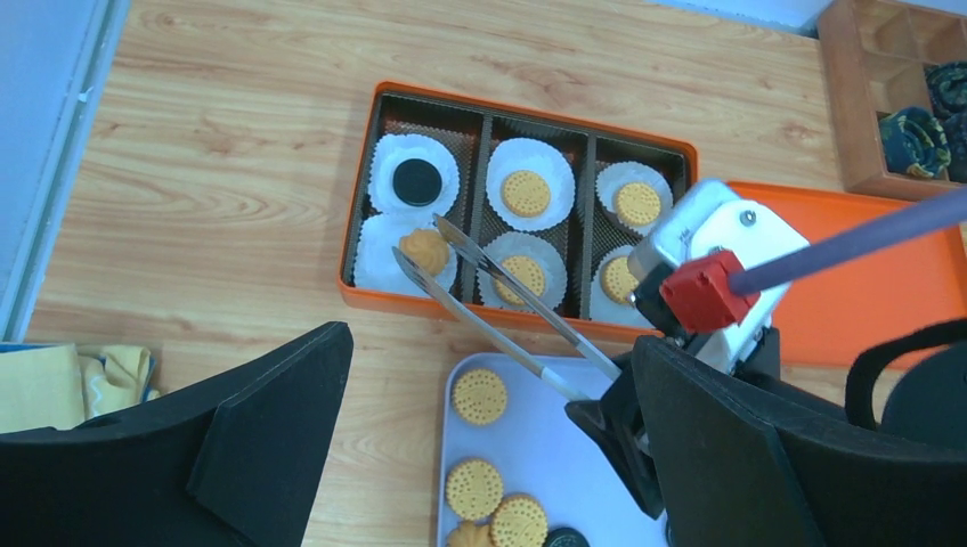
If you had to nudge the black cookie at <417, 182> out of the gripper's reach, which direction, left or right, in the camera frame would you nudge it?
Answer:
left
Rotate the picture 90 degrees anticlockwise: which edge, bottom or top, is the yellow cloth at <62, 388> now closer to?
Answer:
bottom
